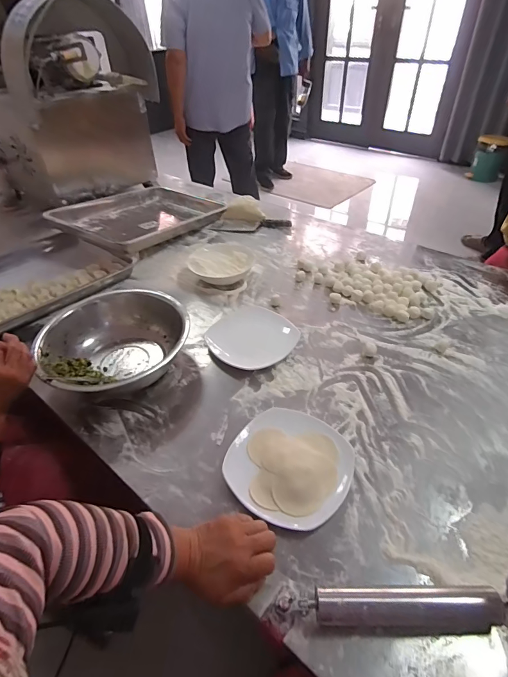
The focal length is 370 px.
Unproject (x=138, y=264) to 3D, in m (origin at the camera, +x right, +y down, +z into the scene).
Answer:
(-0.325, -0.209, 1.043)

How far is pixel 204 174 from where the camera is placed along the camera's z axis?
2.10 metres

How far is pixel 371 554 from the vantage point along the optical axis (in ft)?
1.57

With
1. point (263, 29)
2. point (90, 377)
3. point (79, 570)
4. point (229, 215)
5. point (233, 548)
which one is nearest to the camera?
point (79, 570)

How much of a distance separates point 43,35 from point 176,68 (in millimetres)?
901

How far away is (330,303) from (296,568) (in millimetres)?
570

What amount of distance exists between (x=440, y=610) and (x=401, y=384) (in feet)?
1.20

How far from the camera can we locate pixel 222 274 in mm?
947

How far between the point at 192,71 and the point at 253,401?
178.9 cm

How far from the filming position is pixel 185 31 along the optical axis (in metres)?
1.65

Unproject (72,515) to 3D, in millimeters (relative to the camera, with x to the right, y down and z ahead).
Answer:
(-164, 160, 334)

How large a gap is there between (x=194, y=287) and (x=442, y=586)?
2.496ft

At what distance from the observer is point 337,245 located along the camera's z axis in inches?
43.31

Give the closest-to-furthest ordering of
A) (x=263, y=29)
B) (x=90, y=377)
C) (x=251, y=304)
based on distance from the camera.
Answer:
(x=90, y=377)
(x=251, y=304)
(x=263, y=29)

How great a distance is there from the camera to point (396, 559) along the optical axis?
47.5 cm

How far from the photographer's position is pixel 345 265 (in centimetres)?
97.9

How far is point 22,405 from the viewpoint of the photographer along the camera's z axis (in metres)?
0.70

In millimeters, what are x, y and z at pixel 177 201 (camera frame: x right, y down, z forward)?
(-276, -494, 1333)

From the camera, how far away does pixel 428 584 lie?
44.7 cm

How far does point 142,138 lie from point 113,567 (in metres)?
1.35

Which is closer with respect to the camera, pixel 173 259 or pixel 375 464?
pixel 375 464

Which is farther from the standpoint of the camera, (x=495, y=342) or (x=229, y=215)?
(x=229, y=215)

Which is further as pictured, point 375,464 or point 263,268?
point 263,268
